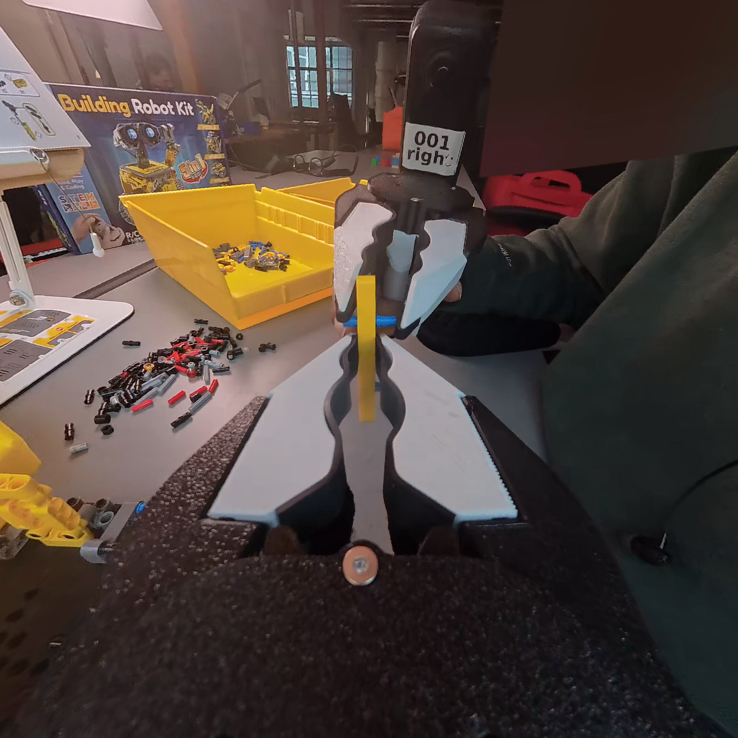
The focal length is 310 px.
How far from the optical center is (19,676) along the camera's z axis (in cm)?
12.5

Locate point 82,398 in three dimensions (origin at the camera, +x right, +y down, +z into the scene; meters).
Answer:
(-0.255, 0.026, 0.276)

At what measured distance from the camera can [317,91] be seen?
3520 mm

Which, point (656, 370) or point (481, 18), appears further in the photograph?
point (656, 370)

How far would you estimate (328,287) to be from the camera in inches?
16.50

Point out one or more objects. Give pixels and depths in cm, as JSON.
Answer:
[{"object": "blue pin", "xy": [385, 320], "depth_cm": 13.6}, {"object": "grey counter", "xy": [256, 359], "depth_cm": 33.2}, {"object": "upright yellow beam", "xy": [366, 351], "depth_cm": 13.8}]

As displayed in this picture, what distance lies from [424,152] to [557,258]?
0.193 metres

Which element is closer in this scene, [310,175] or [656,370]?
[656,370]

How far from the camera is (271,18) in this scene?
2.589 meters

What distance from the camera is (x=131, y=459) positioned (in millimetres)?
231

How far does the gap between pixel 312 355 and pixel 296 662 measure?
0.309 m

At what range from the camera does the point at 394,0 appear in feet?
13.002

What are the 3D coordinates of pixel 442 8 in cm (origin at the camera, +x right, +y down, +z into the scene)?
(3.7, -18.2, 15.6)

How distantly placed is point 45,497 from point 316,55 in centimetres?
480.3

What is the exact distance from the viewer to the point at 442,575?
0.051 meters

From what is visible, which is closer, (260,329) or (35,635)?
(35,635)

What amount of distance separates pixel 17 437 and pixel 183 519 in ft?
0.672

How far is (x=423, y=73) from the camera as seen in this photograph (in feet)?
0.577
